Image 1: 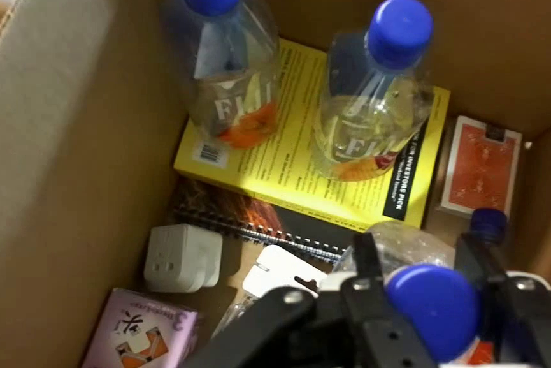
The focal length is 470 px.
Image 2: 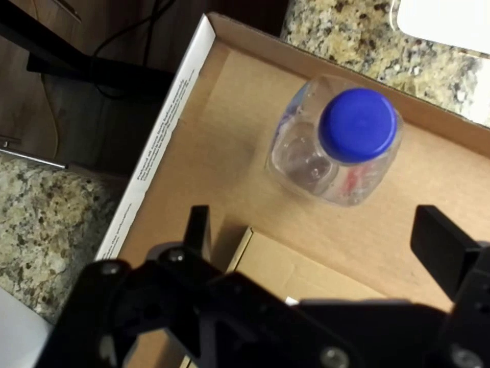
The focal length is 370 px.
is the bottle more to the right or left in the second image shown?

right

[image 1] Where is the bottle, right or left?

right

